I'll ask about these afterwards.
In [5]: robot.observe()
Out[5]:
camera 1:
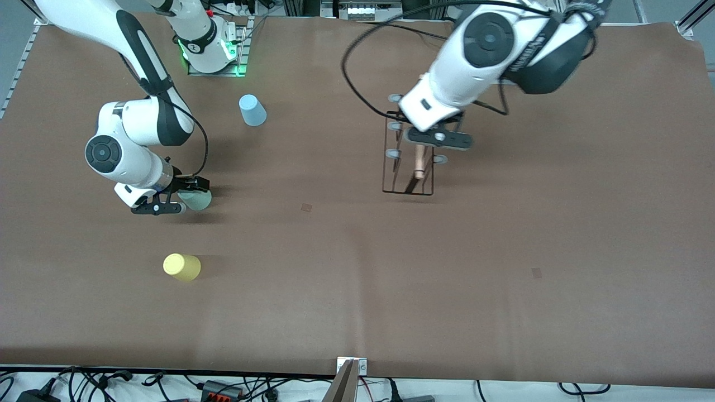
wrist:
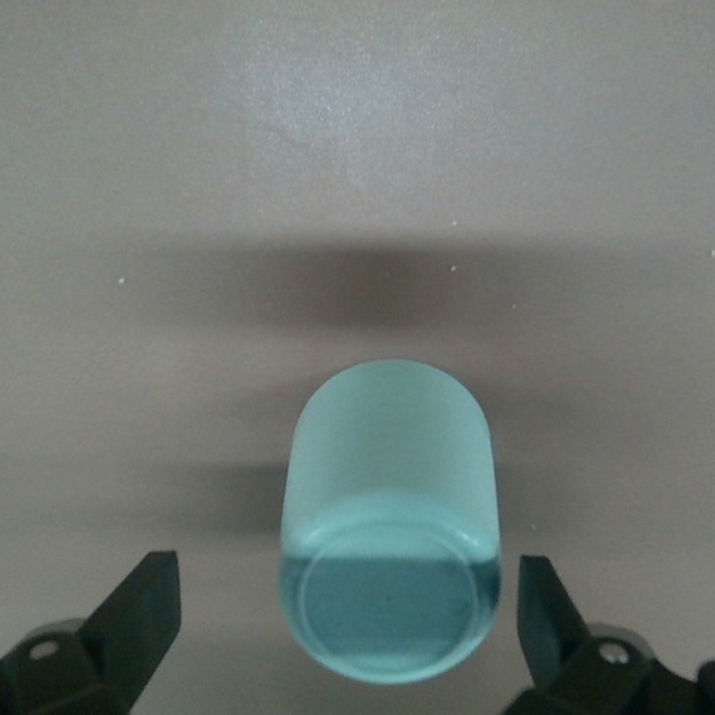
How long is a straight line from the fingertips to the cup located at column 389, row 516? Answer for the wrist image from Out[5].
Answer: 39 mm.
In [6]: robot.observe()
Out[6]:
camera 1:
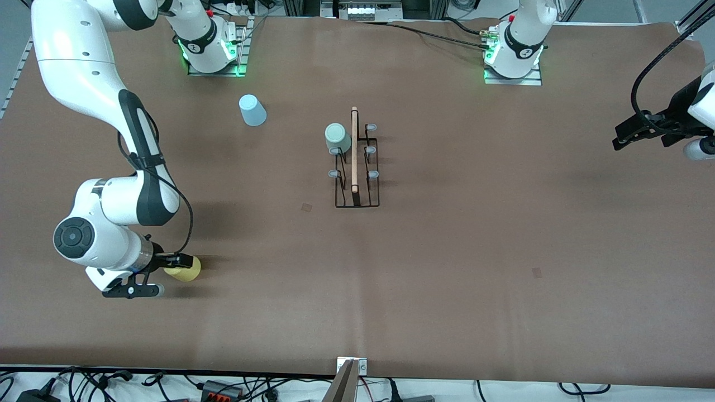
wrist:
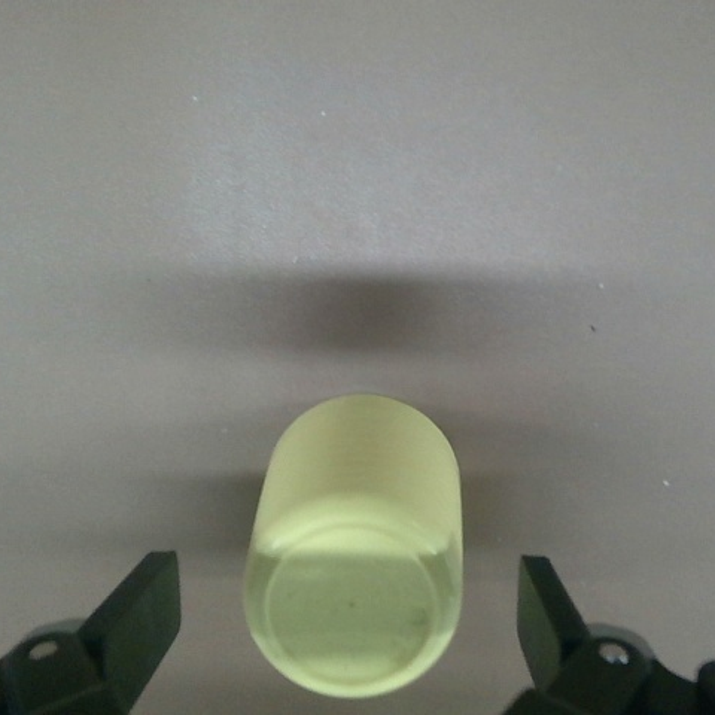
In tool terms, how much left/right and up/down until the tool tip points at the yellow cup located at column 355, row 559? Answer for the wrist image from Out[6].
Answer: 1 mm to the right / 13 mm up.
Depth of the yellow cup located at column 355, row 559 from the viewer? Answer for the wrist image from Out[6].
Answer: 141 mm.
